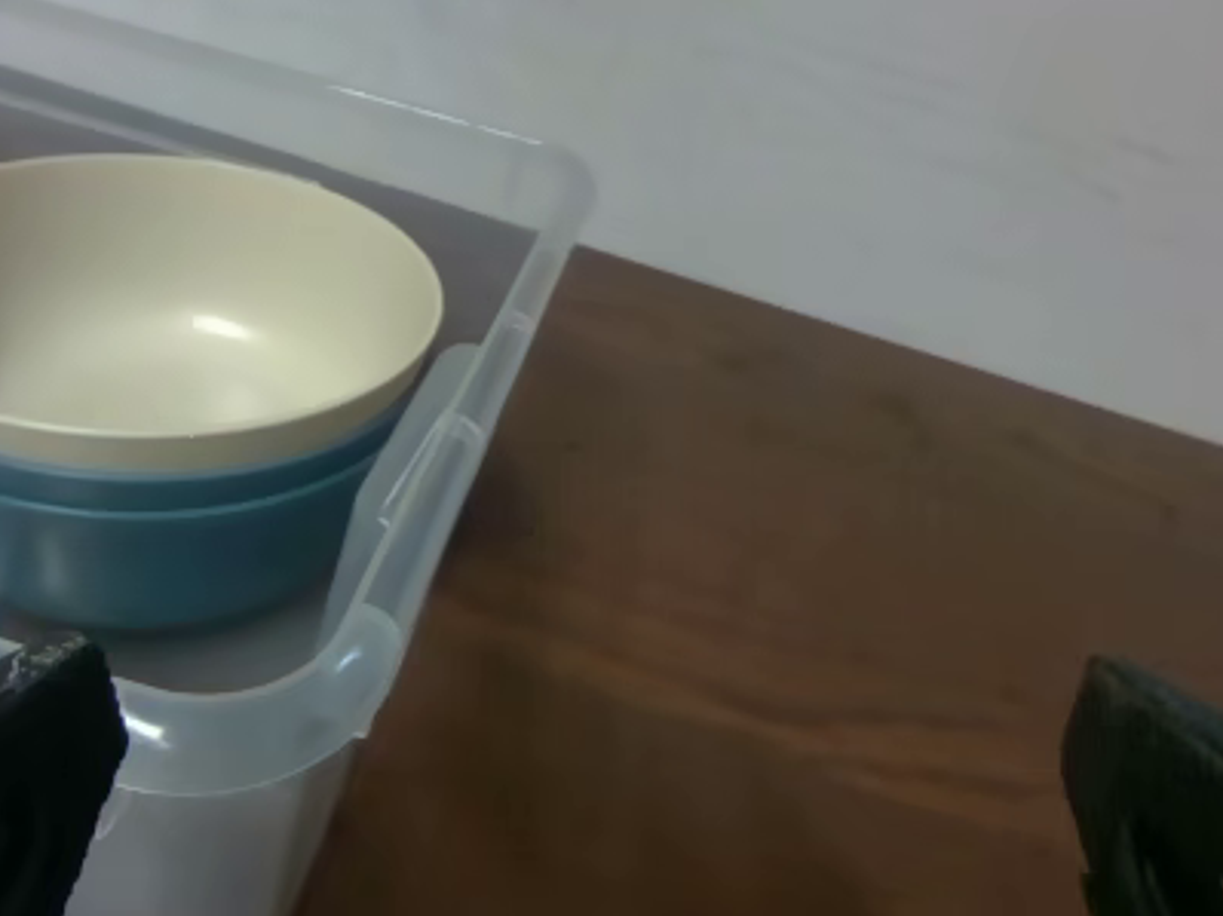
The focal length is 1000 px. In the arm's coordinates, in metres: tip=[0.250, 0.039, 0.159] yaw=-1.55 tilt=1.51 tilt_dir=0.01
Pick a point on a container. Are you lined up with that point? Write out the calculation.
Container: at (255, 696)
Where the gripper would land if it went straight down: below the picture
Error right in the picture ≈ -0.037 m
Error up in the picture ≈ 0.029 m
Picture right, in the arm's axes = (cos(yaw), sin(yaw)) = (cos(-1.55), sin(-1.55)) = (0.021, -1.000)
Picture up, in the arm's axes = (-sin(yaw), cos(yaw)) = (1.000, 0.021)
Move = error right × picture right + error up × picture up = -0.037 × (0.021, -1.000) + 0.029 × (1.000, 0.021) = (0.028, 0.038) m
Target = tip + move = (0.250, 0.039) + (0.028, 0.038) = (0.278, 0.077) m
Length of the move = √(0.028² + 0.038²) = 0.047 m
Lined up (within 0.02 m)? 0.047 ≥ 0.02, so no
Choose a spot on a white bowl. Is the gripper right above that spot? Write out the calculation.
White bowl: at (139, 314)
Where the gripper would land if it went straight down: below the picture
Error right in the picture ≈ -0.145 m
Error up in the picture ≈ 0.260 m
Picture right, in the arm's axes = (cos(yaw), sin(yaw)) = (cos(-1.55), sin(-1.55)) = (0.021, -1.000)
Picture up, in the arm's axes = (-sin(yaw), cos(yaw)) = (1.000, 0.021)
Move = error right × picture right + error up × picture up = -0.145 × (0.021, -1.000) + 0.260 × (1.000, 0.021) = (0.257, 0.150) m
Target = tip + move = (0.250, 0.039) + (0.257, 0.150) = (0.507, 0.189) m
Length of the move = √(0.257² + 0.150²) = 0.298 m
Lined up (within 0.02 m)? 0.298 ≥ 0.02, so no
